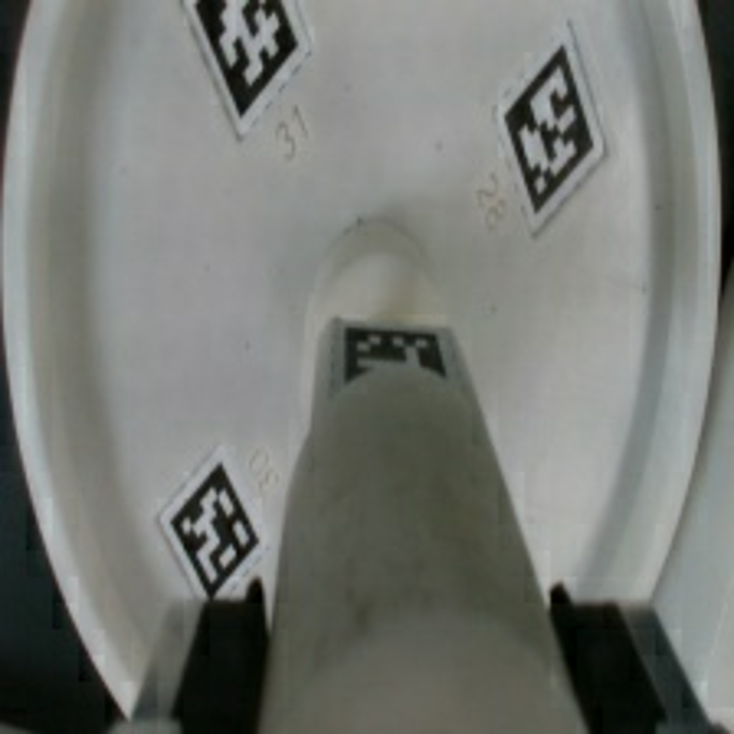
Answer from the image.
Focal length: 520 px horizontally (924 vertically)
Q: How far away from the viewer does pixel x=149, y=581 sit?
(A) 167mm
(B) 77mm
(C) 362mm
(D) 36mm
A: (A)
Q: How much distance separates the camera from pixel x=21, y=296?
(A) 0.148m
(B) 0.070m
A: (A)
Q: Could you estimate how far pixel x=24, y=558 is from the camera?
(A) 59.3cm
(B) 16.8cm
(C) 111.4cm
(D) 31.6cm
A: (B)
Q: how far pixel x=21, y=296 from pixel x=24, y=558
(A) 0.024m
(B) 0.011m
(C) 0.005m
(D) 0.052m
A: (D)
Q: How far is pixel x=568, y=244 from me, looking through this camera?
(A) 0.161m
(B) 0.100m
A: (A)
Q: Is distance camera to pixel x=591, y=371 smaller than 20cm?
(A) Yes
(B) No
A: (A)
